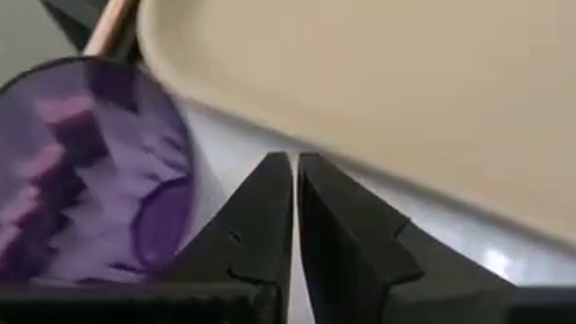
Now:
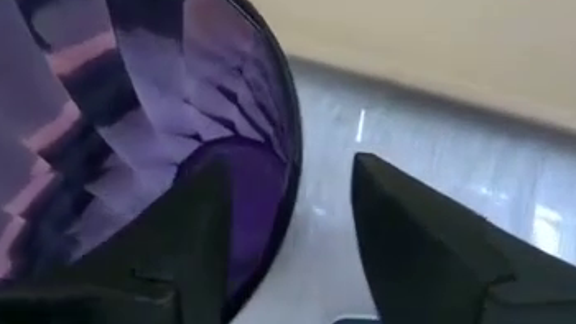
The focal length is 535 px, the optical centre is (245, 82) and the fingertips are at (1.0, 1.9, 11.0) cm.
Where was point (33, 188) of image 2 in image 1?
[22, 205]
